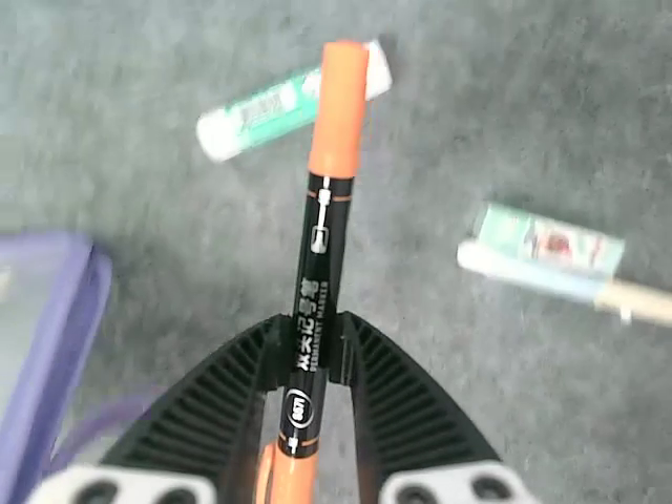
### Estimate how far the wooden pencil at (x=638, y=300) lies from the green-and-white tube at (x=252, y=120) in the physical scene.
Approximately 18.6cm.

### Of the marker at (x=327, y=210) and the green-and-white tube at (x=252, y=120), which sits deeper in the scene?
The green-and-white tube.

### Find the depth of pixel (x=180, y=70).
Approximately 21.5cm.

### Give the 3D distance separating pixel (x=419, y=99) and pixel (x=40, y=180).
Approximately 18.7cm.

### The wooden pencil at (x=638, y=300) is how far from the camera?
Approximately 20.4cm.

